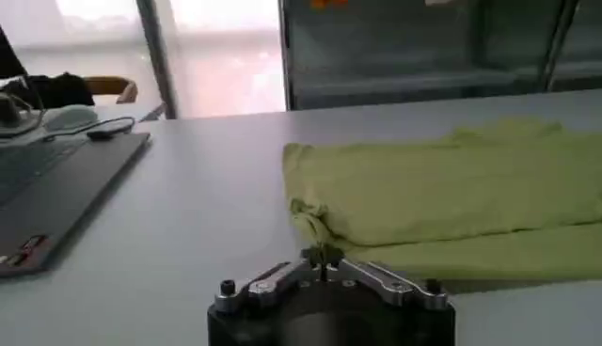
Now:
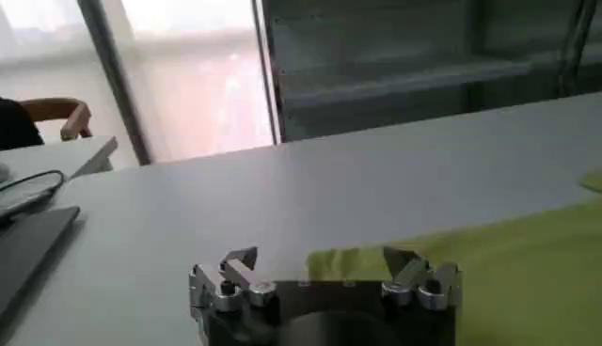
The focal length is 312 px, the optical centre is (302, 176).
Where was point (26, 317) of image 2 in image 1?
[131, 173]
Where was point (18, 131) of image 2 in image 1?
[81, 99]
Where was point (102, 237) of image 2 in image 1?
[164, 148]
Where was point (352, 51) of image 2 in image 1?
[362, 53]
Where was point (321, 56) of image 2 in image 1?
[334, 56]
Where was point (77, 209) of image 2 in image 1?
[148, 134]
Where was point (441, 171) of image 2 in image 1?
[380, 130]
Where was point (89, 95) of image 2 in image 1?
[136, 76]
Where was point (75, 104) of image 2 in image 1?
[125, 83]
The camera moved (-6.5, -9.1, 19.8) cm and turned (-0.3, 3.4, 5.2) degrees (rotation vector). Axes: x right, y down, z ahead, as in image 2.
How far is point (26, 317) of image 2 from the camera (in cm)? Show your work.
Match in image 1: (131, 173)
Lens distortion: small
Without the rotation = (131, 173) rotated by (0.3, -3.4, -5.2) degrees = (106, 188)
Shift in y = 188 - 317 = -129 px
Pixels from centre = 188 - 176 = 12 px
Depth = (focal length * move down - pixels from centre * move ahead) / shift = (312 * (-9.1) - 12 * 19.8) / (-129) = (-2839.2 - 237.6) / (-129) = -3076.8 / (-129) = 23.9 cm
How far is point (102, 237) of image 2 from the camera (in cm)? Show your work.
Match in image 1: (164, 148)
Lens distortion: small
Without the rotation = (164, 148) rotated by (0.3, -3.4, -5.2) degrees = (139, 159)
Shift in y = 159 - 237 = -78 px
Pixels from centre = 159 - 176 = -17 px
Depth = (focal length * move down - pixels from centre * move ahead) / shift = (312 * (-9.1) - (-17) * 19.8) / (-78) = (-2839.2 - (-336.6)) / (-78) = -2502.6 / (-78) = 32.1 cm
